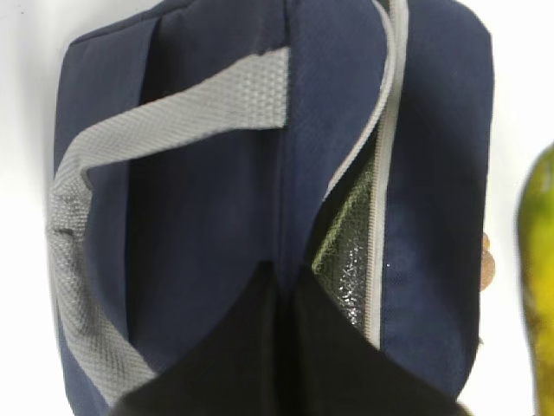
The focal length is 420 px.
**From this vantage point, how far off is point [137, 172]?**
about 147 mm

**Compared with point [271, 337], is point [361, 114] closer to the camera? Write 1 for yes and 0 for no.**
0

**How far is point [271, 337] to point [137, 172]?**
about 88 mm

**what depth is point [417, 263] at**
about 135 mm

